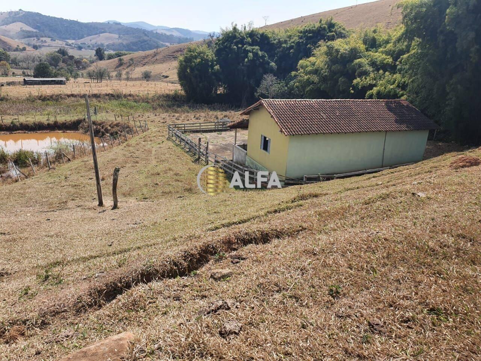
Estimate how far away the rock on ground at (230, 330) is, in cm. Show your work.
Edges: (218, 331), (241, 327)
Physical size ~ 34.0 cm
Size in the image = sqrt((241 - 218)**2 + (331 - 327)**2) = 23 px
Focal length ~ 320 px
Depth = focal length * physical size / size in the image = 320 * 34.0 / 23 = 473.0 cm
